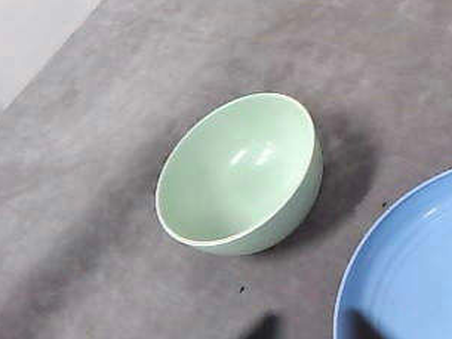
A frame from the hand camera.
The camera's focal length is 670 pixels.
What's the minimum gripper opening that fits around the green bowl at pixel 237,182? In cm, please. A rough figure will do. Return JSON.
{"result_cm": 13}

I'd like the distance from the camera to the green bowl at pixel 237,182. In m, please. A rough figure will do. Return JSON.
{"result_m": 0.56}

